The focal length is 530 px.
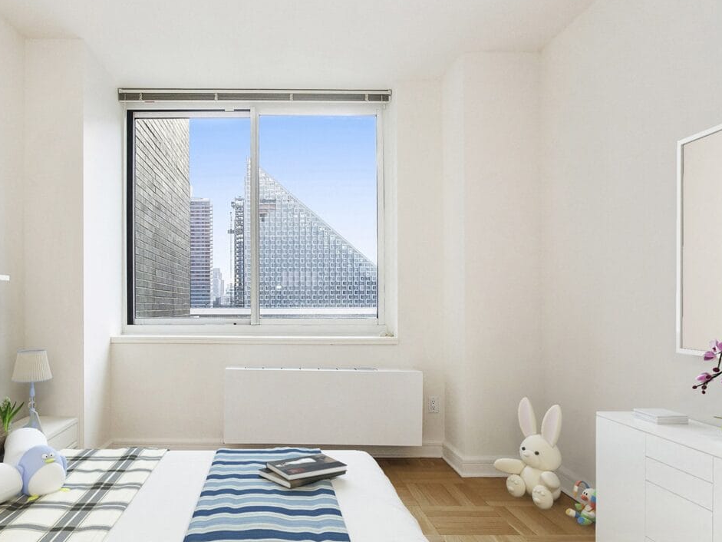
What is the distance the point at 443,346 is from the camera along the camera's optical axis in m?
4.08

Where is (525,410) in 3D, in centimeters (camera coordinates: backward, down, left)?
(-327, 84, -95)

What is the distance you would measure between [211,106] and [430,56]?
1.69m

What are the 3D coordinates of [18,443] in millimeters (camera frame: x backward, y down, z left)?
(-1867, 670, 1337)

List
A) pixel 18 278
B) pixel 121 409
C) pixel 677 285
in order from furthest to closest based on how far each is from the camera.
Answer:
pixel 121 409 > pixel 18 278 > pixel 677 285

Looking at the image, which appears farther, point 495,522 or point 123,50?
point 123,50

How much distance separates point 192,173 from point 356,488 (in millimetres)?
3233

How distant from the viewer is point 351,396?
374 centimetres

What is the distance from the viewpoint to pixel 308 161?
440 centimetres

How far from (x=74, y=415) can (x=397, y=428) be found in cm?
218

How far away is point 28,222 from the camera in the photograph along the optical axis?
3.24 meters

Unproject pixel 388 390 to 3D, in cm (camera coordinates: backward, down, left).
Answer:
(-378, 85, -18)

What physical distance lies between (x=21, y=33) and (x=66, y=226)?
4.13ft

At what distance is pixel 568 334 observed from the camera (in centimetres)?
349

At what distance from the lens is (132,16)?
10.2ft

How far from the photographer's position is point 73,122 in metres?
3.33

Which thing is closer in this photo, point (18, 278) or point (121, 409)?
point (18, 278)

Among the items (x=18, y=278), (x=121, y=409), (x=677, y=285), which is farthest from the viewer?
(x=121, y=409)

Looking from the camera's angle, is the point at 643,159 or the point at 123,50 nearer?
the point at 643,159

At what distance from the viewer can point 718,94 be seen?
96.8 inches

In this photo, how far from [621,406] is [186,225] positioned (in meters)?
3.28

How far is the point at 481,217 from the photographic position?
3.81 m

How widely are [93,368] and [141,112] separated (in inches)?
83.9
